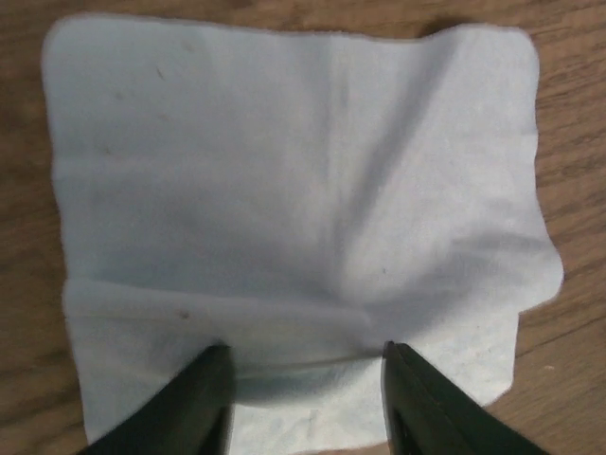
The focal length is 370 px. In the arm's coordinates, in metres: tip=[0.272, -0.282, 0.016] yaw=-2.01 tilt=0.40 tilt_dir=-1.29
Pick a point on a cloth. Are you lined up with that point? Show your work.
Cloth: pixel (304, 199)
Going straight down, the gripper lands at: (304, 357)
Gap right in the picture ≈ 0.002 m
Gap up in the picture ≈ 0.042 m
Picture right, in the arm's axes = (cos(yaw), sin(yaw)) = (cos(-2.01), sin(-2.01)) = (-0.425, -0.905)
Picture up, in the arm's axes = (-sin(yaw), cos(yaw)) = (0.905, -0.425)
Move = gap right × picture right + gap up × picture up = 0.002 × (-0.425, -0.905) + 0.042 × (0.905, -0.425) = (0.037, -0.020) m
New position = tip + move = (0.272, -0.282) + (0.037, -0.020) = (0.309, -0.302) m
Distance to move = √(0.037² + (-0.020)²) = 0.042 m
Lined up (within 0.02 m)? 0.042 ≥ 0.02, so no
